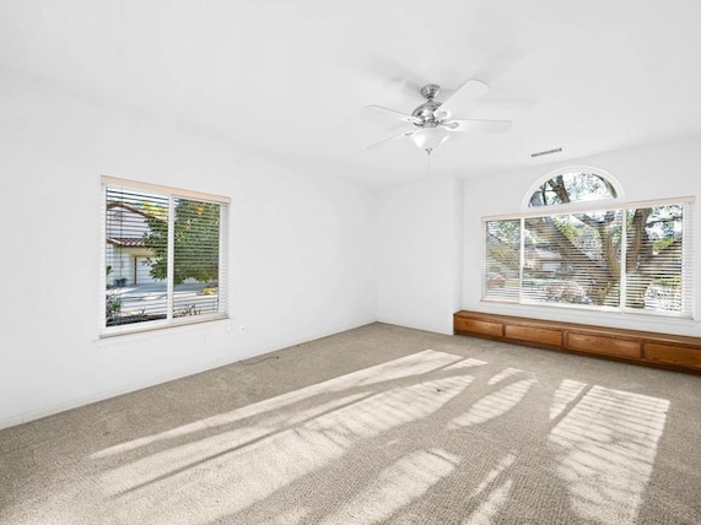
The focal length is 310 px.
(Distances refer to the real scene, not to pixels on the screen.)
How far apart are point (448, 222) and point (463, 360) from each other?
7.37ft

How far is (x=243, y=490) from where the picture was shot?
5.72 ft

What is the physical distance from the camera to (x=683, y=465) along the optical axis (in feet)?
6.01

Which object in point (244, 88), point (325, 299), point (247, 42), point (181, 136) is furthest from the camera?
point (325, 299)

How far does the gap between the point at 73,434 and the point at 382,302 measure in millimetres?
4508

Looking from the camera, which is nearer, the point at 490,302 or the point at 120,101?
the point at 120,101

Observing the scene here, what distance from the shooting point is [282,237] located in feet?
14.1

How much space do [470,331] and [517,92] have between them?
11.1 ft

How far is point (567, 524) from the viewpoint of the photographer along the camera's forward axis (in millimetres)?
1460

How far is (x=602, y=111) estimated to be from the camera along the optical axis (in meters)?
2.81

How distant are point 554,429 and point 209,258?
145 inches

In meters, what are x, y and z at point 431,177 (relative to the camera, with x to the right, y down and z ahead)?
(1.38, -1.44, 5.21)

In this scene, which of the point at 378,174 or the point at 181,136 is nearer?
the point at 181,136

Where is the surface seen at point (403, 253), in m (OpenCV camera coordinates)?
(0.97, -0.17, 5.63)

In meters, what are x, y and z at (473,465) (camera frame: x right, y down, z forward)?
(0.76, 1.25, 1.90)

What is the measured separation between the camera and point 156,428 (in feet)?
7.73

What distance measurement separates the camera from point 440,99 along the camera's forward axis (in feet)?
8.59

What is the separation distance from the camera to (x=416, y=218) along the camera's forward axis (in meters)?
5.44

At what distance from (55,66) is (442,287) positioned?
495 cm

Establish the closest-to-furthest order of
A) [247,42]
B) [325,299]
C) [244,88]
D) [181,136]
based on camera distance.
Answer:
[247,42], [244,88], [181,136], [325,299]

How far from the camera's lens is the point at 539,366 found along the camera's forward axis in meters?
3.58

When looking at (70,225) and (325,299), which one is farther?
(325,299)

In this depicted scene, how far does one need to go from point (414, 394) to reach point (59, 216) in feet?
11.1
